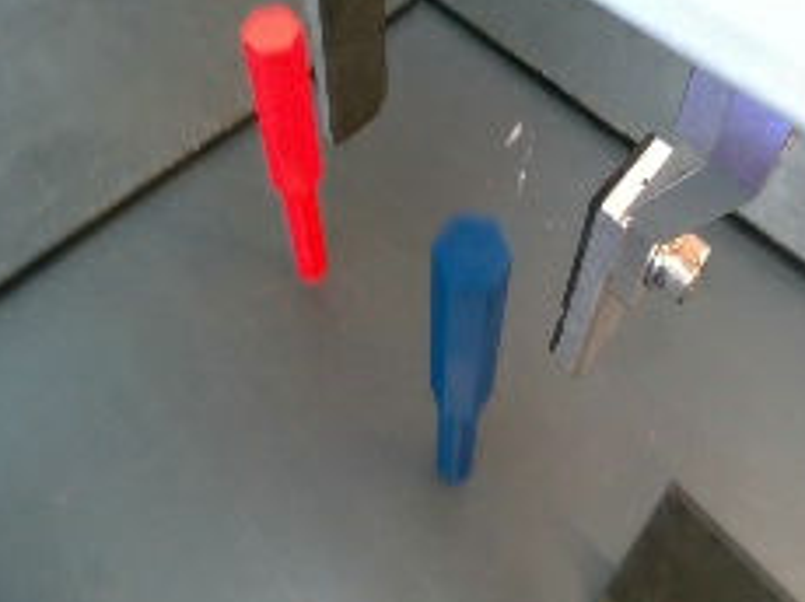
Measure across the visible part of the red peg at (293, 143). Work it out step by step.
Real span ≈ 2.1 cm
Edge pixels: (264, 149), (316, 140)
Apparent span = √((316 - 264)² + (149 - 140)²) = 53 px
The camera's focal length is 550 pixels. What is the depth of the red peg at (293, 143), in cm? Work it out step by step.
Distance = focal length · real span / apparent span = 550 · 2.1 / 53 = 21.8 cm
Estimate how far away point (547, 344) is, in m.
0.260
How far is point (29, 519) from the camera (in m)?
0.219
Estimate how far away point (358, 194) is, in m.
0.306
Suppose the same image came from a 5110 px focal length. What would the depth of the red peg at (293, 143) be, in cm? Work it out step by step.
Distance = focal length · real span / apparent span = 5110 · 2.1 / 53 = 202.5 cm
